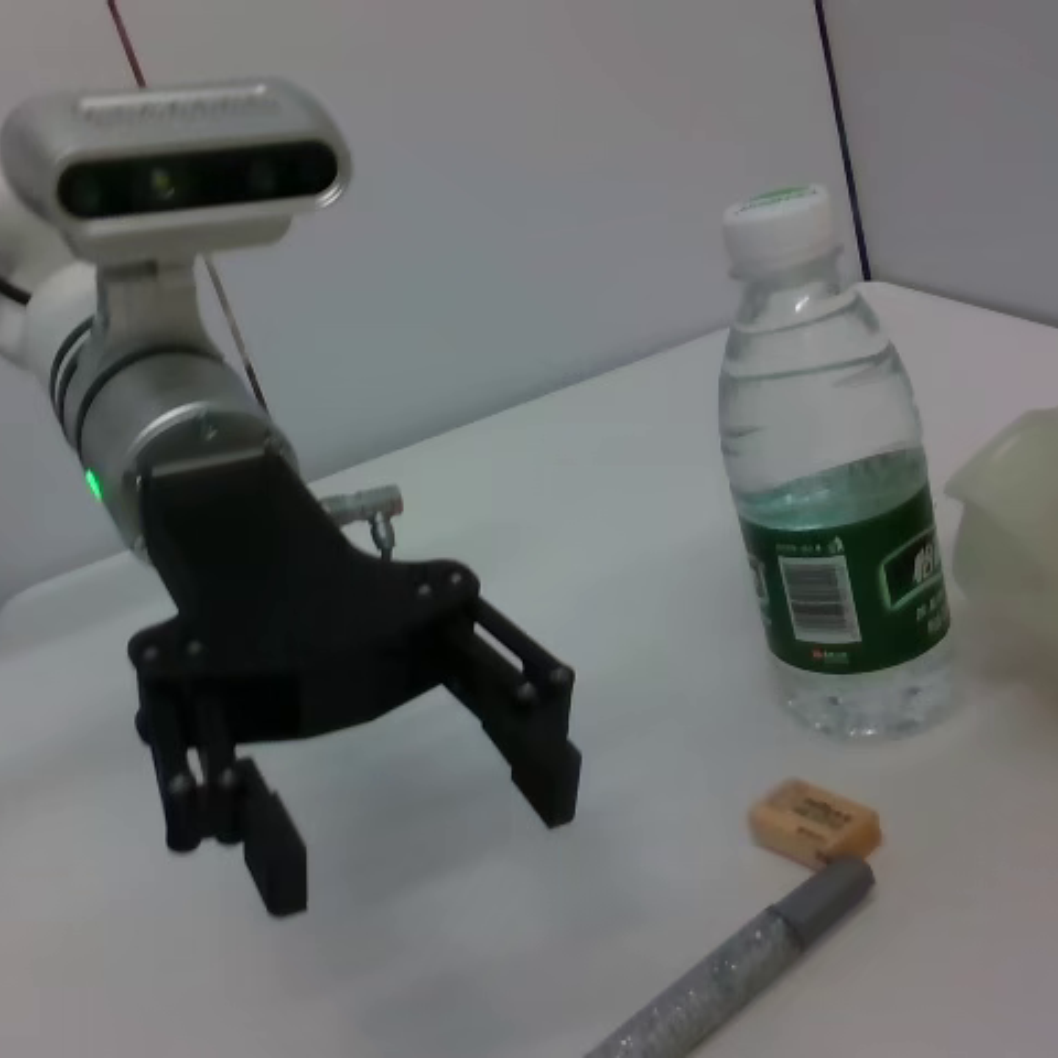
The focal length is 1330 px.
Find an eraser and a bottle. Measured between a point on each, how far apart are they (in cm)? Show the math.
Eraser: at (810, 825), depth ≈ 39.6 cm
Bottle: at (818, 419), depth ≈ 40.4 cm
Difference across the image ≈ 12.1 cm
Depth difference = 40.4 - 39.6 = 0.8 cm
Distance = √(difference across the image² + depth difference²) = √(12.1² + 0.8²) = 12.1 cm
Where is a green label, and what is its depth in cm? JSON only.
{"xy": [854, 600], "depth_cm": 41.9}
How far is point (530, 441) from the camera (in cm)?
80.4
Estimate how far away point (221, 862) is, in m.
0.494
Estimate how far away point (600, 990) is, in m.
0.379
